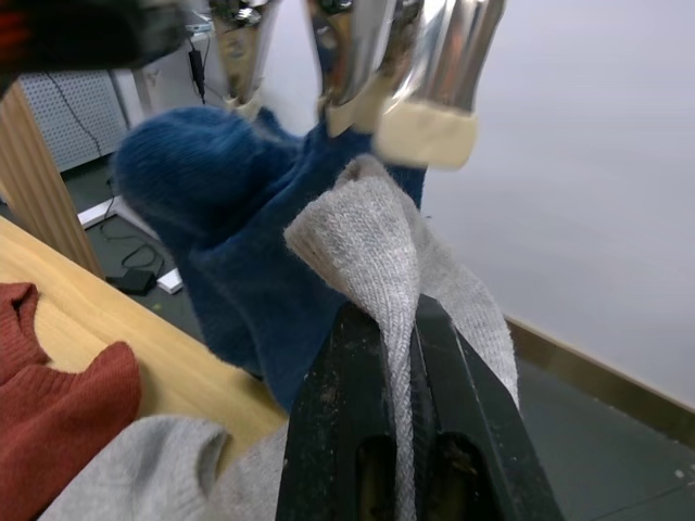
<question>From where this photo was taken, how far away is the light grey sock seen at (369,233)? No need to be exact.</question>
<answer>About 3 in</answer>
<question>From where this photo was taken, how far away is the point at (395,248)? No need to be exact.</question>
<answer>About 3 in</answer>
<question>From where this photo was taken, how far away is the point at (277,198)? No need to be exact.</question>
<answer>About 5 in</answer>
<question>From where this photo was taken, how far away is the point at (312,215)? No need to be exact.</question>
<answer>About 3 in</answer>
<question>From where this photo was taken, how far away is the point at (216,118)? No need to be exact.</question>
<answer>About 5 in</answer>
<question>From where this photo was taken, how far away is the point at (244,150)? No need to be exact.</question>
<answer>About 5 in</answer>
